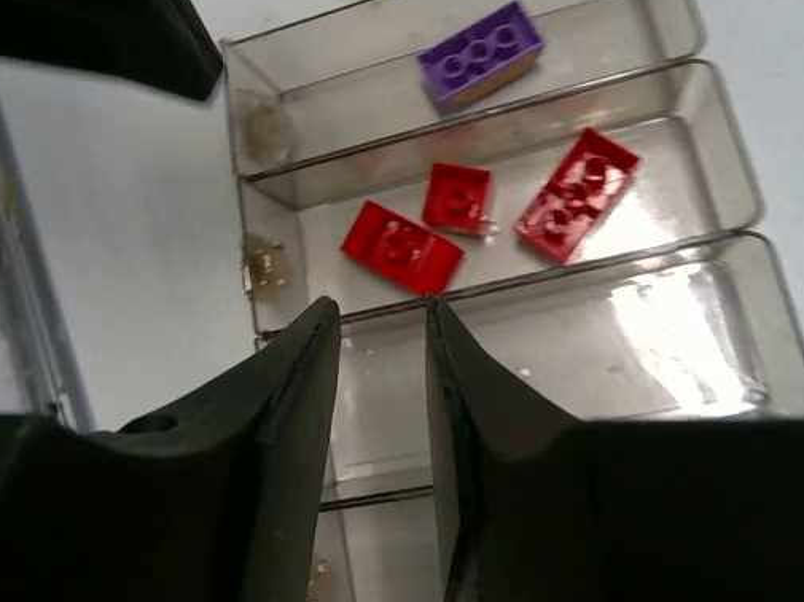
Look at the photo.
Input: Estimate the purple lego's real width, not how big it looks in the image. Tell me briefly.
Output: The true width of the purple lego is 36mm.
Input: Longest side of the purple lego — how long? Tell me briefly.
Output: In the real world, the longest dimension of the purple lego is about 65mm.
